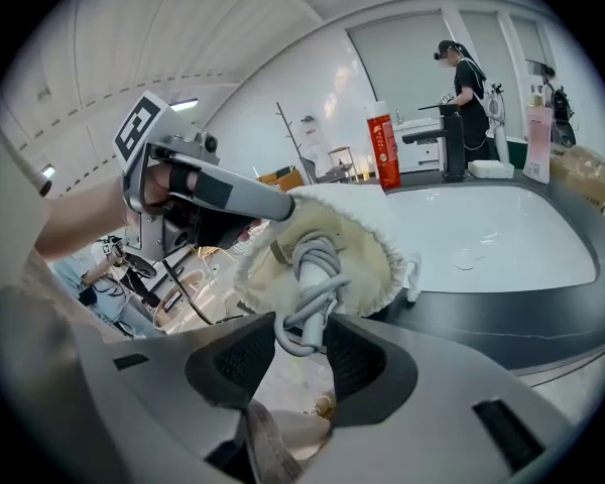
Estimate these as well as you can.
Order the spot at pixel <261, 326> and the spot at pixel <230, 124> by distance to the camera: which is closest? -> spot at pixel <261, 326>
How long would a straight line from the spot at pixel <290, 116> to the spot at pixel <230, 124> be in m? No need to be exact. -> 1.70
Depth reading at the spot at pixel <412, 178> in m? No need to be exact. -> 0.35
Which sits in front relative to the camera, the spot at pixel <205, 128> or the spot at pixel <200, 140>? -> spot at pixel <200, 140>
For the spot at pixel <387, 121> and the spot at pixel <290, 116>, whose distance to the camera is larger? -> spot at pixel <290, 116>
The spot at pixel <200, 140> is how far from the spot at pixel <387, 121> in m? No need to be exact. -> 0.38
